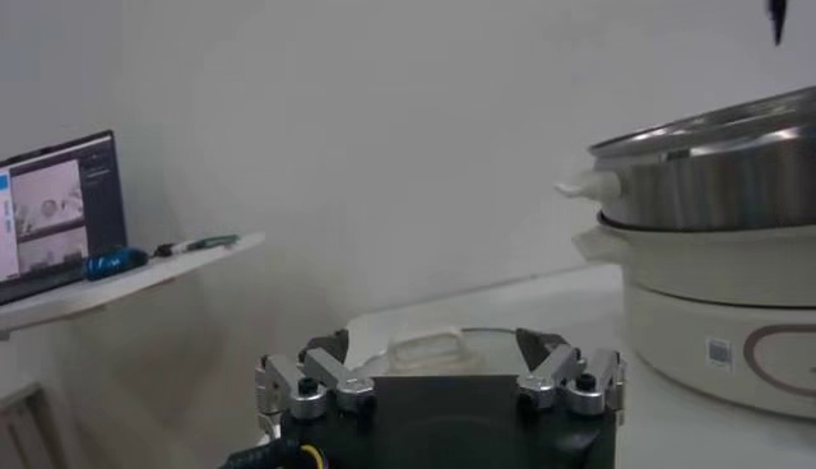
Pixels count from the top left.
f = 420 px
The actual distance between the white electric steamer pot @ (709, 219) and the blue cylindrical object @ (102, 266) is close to 66 cm.
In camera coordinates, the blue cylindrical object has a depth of 53 cm.
